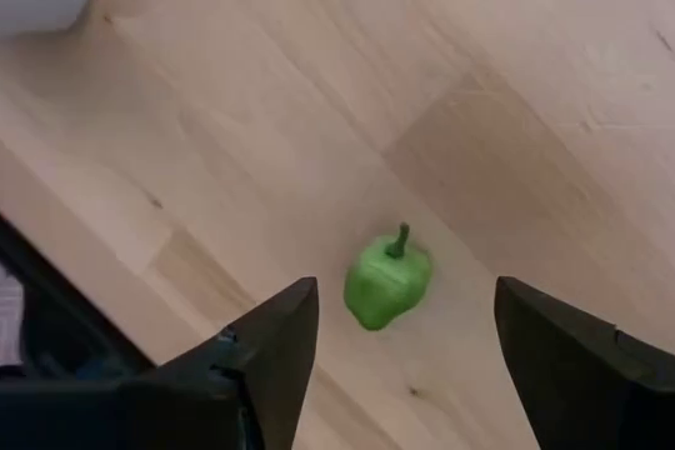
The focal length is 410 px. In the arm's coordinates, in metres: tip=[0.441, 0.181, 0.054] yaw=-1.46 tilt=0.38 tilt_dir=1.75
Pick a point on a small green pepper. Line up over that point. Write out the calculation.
Small green pepper: at (388, 278)
Spot straight below the gripper: (455, 225)
Gap right in the image ≈ -0.017 m
Gap up in the image ≈ -0.012 m
Image right, in the arm's axes = (cos(yaw), sin(yaw)) = (cos(-1.46), sin(-1.46)) = (0.111, -0.994)
Image up, in the arm's axes = (-sin(yaw), cos(yaw)) = (0.994, 0.111)
Move = gap right * image right + gap up * image up = -0.017 * (0.111, -0.994) + (-0.012) * (0.994, 0.111) = (-0.014, 0.016) m
New position = tip + move = (0.441, 0.181) + (-0.014, 0.016) = (0.427, 0.197) m
Length of the move = sqrt((-0.014)^2 + 0.016^2) = 0.021 m
Already lined up (within 0.02 m)? 0.021 >= 0.02, so no
